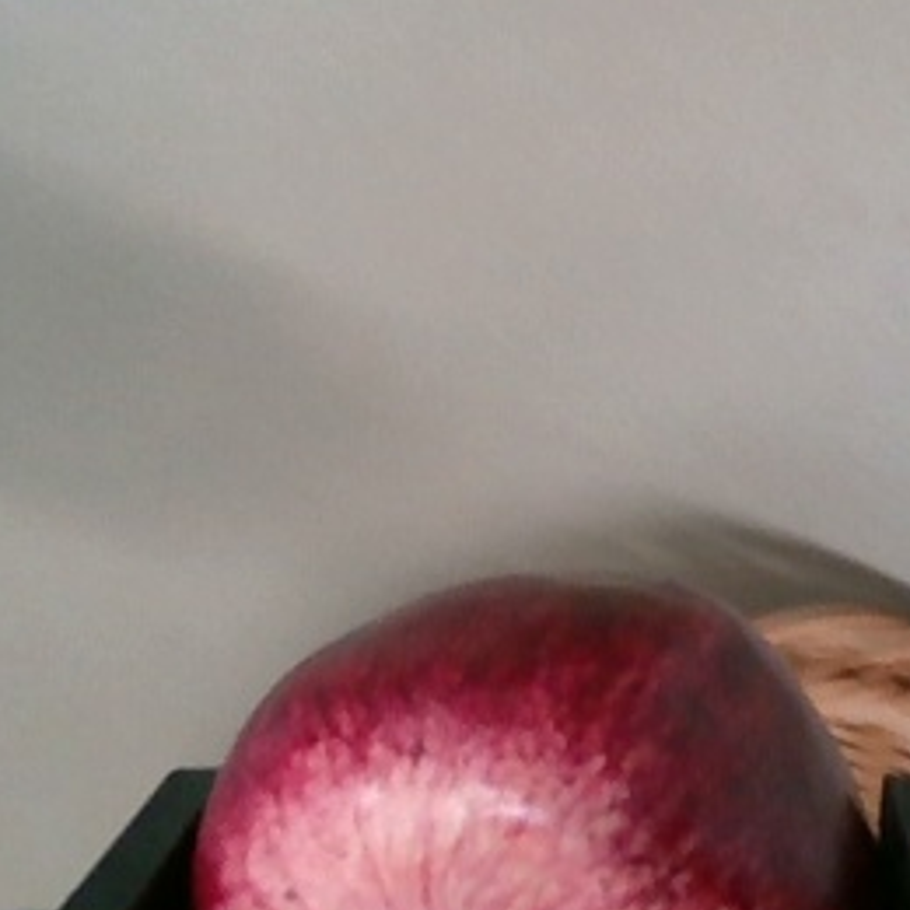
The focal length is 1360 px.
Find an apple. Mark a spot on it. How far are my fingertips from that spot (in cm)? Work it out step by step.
Where the fingertips would meet: at (556, 874), depth ≈ 16.4 cm
Apple: at (540, 855), depth ≈ 11.3 cm
Forward = object depth - fingertip depth = 11.3 - 16.4 = -5.1 cm
Right of the fingertips ≈ 0.2 cm
Down from the fingertips ≈ -2.1 cm
Total distance = √(forward² + right² + down²) = √((-5.1)² + 0.2² + (-2.1)²) = 5.5 cm
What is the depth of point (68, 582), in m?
0.344
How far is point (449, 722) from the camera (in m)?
0.118
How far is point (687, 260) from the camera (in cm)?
34.2
